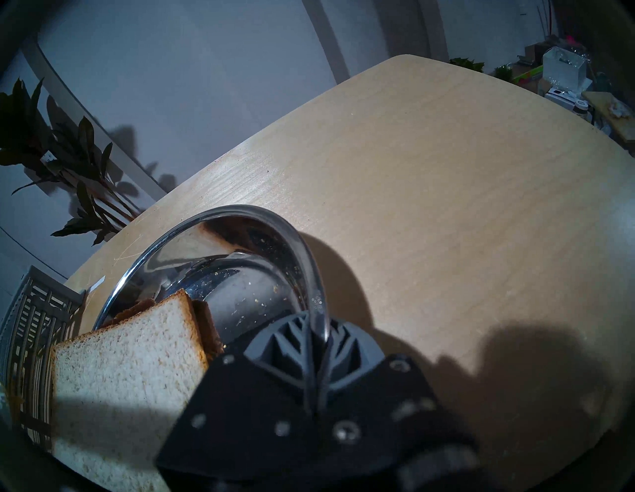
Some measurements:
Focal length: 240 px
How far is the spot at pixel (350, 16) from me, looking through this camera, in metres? About 1.198 m from the camera.
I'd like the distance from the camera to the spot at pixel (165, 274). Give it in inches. The camera is 6.7 in from the spot at pixel (165, 274).
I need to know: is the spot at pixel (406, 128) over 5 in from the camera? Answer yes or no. Yes.
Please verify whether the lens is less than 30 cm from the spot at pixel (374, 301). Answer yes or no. Yes.
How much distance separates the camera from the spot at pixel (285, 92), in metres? 1.257 m from the camera.
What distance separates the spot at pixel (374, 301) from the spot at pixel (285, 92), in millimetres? Estimated: 1442 mm.
